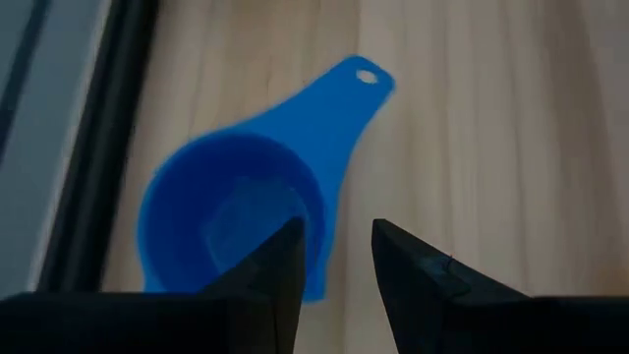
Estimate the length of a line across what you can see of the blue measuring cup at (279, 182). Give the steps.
Physical size ≈ 6.6 cm
Opposite edges: (180, 149), (336, 201)
Apparent size = √((336 − 180)² + (201 − 149)²) = 164 px
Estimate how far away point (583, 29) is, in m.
0.189
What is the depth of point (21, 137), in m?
0.173
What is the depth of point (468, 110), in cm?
18.0
